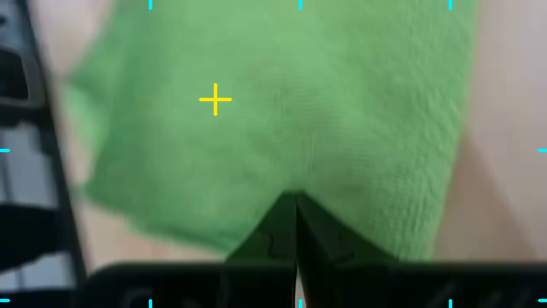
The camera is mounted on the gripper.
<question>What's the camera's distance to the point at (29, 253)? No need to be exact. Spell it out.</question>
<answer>eighteen centimetres</answer>
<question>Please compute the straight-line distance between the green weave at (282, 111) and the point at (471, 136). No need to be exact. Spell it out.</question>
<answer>seven centimetres</answer>
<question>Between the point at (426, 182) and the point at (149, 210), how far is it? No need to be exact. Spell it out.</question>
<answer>thirteen centimetres</answer>
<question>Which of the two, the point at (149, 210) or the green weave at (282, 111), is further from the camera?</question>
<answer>the point at (149, 210)</answer>
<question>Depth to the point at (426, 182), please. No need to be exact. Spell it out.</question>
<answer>ten centimetres</answer>
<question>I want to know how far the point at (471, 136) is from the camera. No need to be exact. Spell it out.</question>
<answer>nine centimetres</answer>
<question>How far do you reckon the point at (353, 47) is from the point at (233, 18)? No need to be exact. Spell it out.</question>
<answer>six centimetres</answer>
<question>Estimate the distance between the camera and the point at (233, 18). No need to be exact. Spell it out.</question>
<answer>thirteen centimetres</answer>
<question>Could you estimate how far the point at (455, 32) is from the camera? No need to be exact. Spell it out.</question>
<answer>ten centimetres</answer>
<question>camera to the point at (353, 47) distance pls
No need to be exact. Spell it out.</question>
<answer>eleven centimetres</answer>
